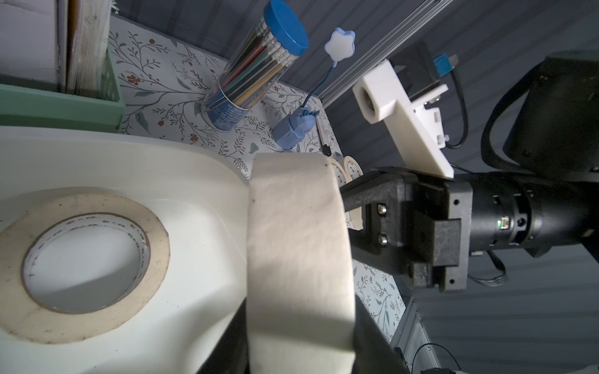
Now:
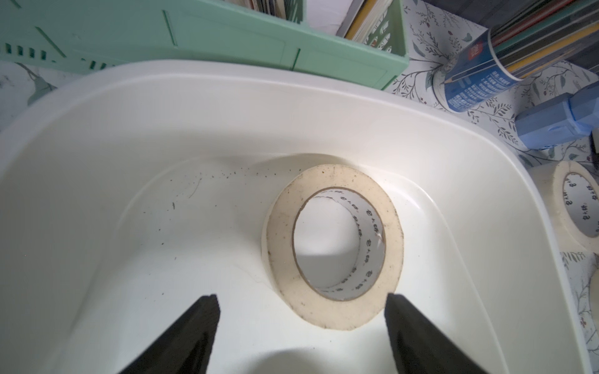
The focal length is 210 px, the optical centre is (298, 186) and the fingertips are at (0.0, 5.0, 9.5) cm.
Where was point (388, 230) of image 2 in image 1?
[151, 234]
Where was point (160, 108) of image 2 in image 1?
out of view
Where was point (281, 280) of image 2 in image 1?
[10, 321]
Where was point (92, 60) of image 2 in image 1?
out of view
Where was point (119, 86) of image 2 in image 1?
out of view
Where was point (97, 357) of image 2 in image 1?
out of view
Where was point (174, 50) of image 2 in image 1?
out of view
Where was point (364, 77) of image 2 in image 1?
[93, 117]
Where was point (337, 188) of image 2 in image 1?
[84, 215]
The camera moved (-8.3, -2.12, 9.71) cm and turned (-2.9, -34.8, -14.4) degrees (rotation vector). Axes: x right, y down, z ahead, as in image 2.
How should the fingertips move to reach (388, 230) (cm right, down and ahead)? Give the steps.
Same point in image 1: (151, 234)
Lens distortion: small
Without the rotation = (151, 234) rotated by (2.9, 34.8, 14.4) degrees = (292, 199)
Disparity in x = 292 - 388 = -96 px
Pixels from centre = 292 - 298 = -6 px
Depth = (focal length · move right - pixels from centre · move ahead) / disparity = (210 · (-8.3) - (-6) · 9.71) / (-96) = (-1743 - (-58.26)) / (-96) = -1684.74 / (-96) = 17.5 cm
Right of the camera ≈ 7.5 cm
Down from the camera ≈ 3.4 cm
From the fingertips = (right, down, depth) - fingertips = (7.5, 3.4, 17.5) - (0.0, 5.0, 9.5) = (7.5, -1.6, 8.0) cm
Between the fingers? no
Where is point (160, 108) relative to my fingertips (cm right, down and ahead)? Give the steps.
Same point in image 1: out of view, so can't triangulate
Depth ≈ 11.2 cm
Right of the camera ≈ -7.4 cm
Down from the camera ≈ -3.9 cm
From the fingertips = (right, down, depth) - fingertips = (-7.4, -3.9, 11.2) - (0.0, 5.0, 9.5) = (-7.4, -8.9, 1.7) cm
Between the fingers? no
